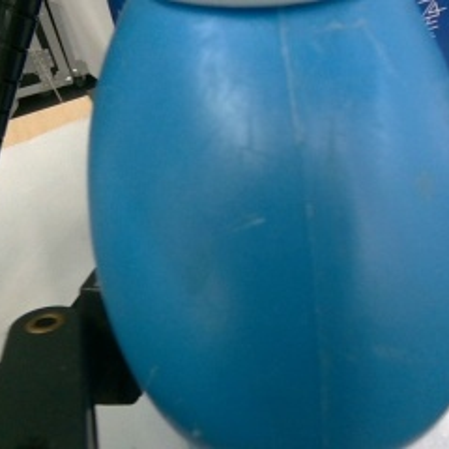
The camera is 19 centimetres above the table.
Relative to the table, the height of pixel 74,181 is 0 centimetres.
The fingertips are 10 centimetres off the table.
